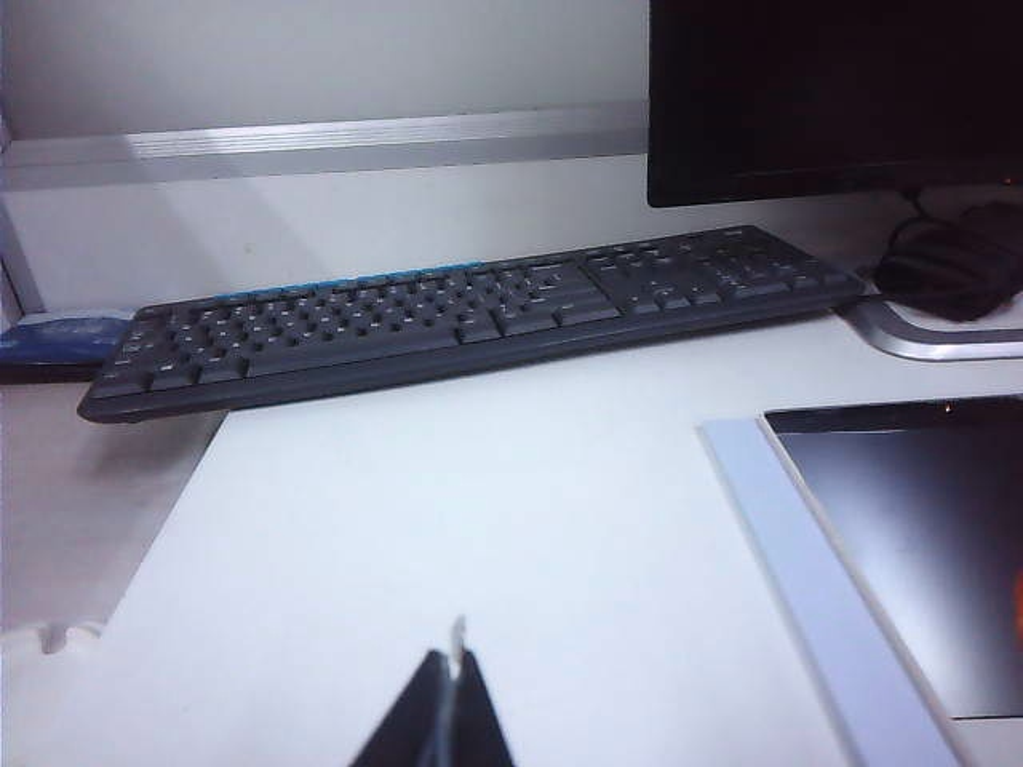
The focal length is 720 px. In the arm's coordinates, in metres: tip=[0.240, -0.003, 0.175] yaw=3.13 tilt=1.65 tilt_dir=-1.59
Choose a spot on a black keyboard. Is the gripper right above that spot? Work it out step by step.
Black keyboard: pixel (264, 347)
Going straight down, the gripper lands: below the picture
Gap right in the picture ≈ -0.139 m
Gap up in the picture ≈ 0.299 m
Picture right, in the arm's axes = (cos(yaw), sin(yaw)) = (cos(3.13), sin(3.13)) = (-1.000, 0.012)
Picture up, in the arm's axes = (-sin(yaw), cos(yaw)) = (-0.012, -1.000)
Move = gap right * picture right + gap up * picture up = -0.139 * (-1.000, 0.012) + 0.299 * (-0.012, -1.000) = (0.135, -0.301) m
Target = tip + move = (0.240, -0.003) + (0.135, -0.301) = (0.375, -0.304) m
Distance to move = sqrt(0.135^2 + (-0.301)^2) = 0.330 m
Lined up (within 0.02 m)? 0.330 >= 0.02, so no
